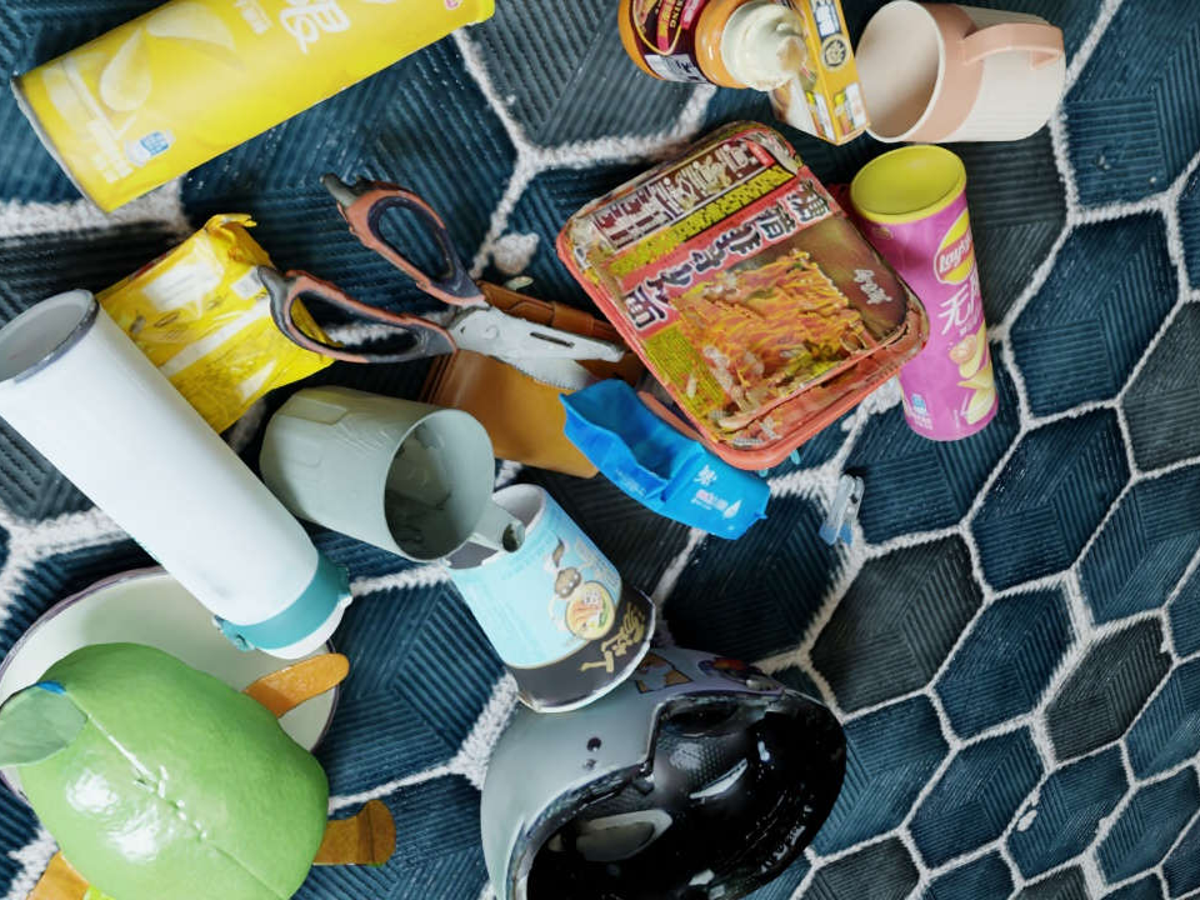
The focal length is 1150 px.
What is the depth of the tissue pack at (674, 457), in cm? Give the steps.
Opposite edges: (560, 394), (749, 528)
Actual size: about 14.5 cm
Size in the image = sqrt((749 - 560)^2 + (528 - 394)^2) = 232 px
Distance = focal length * actual size / size in the image = 1150 * 14.5 / 232 = 71.9 cm
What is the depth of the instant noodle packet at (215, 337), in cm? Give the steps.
Opposite edges: (210, 218), (314, 373)
Actual size: about 9.8 cm
Size in the image = sqrt((314 - 210)^2 + (373 - 218)^2) = 187 px
Distance = focal length * actual size / size in the image = 1150 * 9.8 / 187 = 60.3 cm
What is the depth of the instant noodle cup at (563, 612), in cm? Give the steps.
Opposite edges: (492, 498), (643, 656)
Actual size: about 14.2 cm
Size in the image = sqrt((643 - 492)^2 + (656 - 498)^2) = 219 px
Distance = focal length * actual size / size in the image = 1150 * 14.2 / 219 = 74.6 cm
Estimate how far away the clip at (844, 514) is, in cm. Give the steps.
Opposite edges: (849, 474), (831, 545)
Actual size: about 5.7 cm
Size in the image = sqrt((849 - 831)^2 + (545 - 474)^2) = 73 px
Distance = focal length * actual size / size in the image = 1150 * 5.7 / 73 = 89.8 cm
